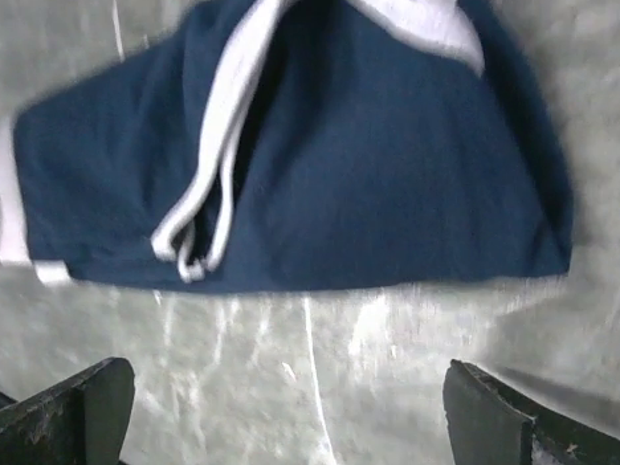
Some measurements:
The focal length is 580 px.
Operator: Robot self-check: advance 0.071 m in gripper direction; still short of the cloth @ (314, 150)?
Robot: No.
